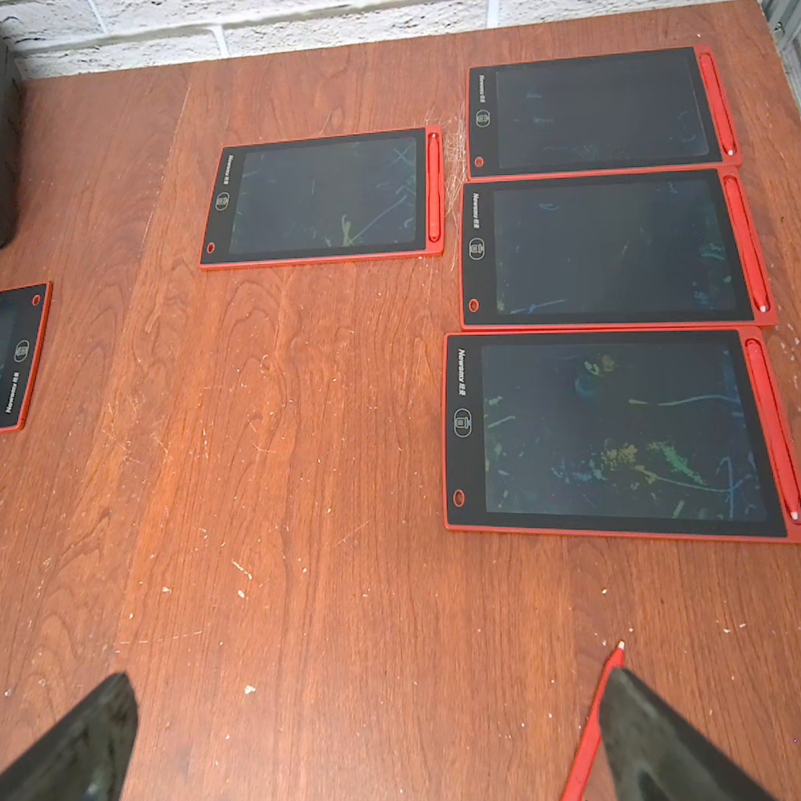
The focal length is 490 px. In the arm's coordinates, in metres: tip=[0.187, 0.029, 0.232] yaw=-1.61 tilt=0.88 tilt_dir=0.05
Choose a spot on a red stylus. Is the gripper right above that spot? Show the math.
Red stylus: at (585, 756)
Going straight down, the gripper lands at: (413, 668)
Offset right in the image ≈ 0.096 m
Offset up in the image ≈ -0.041 m
Image right, in the arm's axes = (cos(yaw), sin(yaw)) = (cos(-1.61), sin(-1.61)) = (-0.039, -0.999)
Image up, in the arm's axes = (-sin(yaw), cos(yaw)) = (0.999, -0.039)
Move = offset right × image right + offset up × image up = 0.096 × (-0.039, -0.999) + (-0.041) × (0.999, -0.039) = (-0.045, -0.094) m
New position = tip + move = (0.187, 0.029) + (-0.045, -0.094) = (0.142, -0.065) m
Distance to move = √((-0.045)² + (-0.094)²) = 0.104 m
Lined up (within 0.02 m)? 0.104 ≥ 0.02, so no
